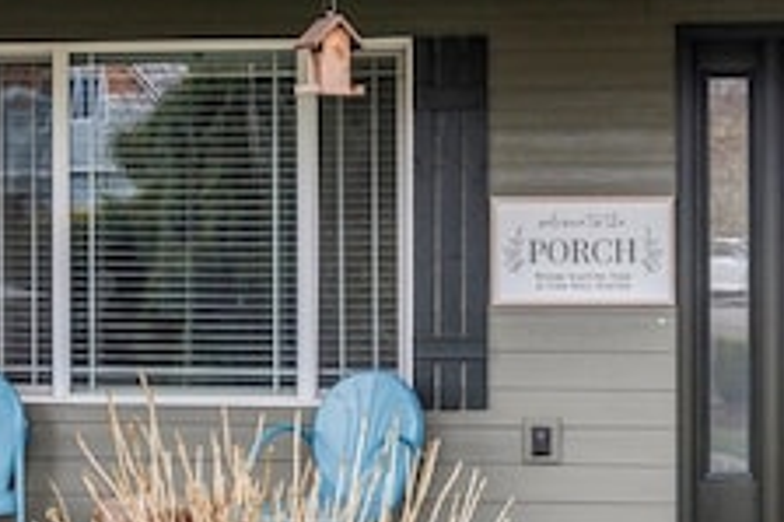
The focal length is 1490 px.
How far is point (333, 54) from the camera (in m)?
4.45
